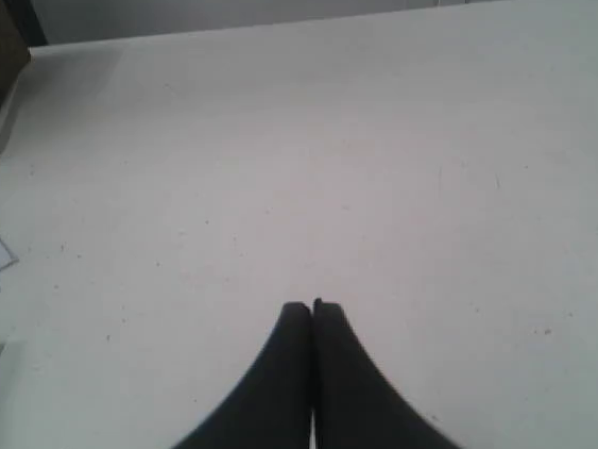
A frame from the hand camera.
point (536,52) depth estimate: 553 millimeters
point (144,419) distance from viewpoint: 270 millimeters
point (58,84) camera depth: 577 millimeters
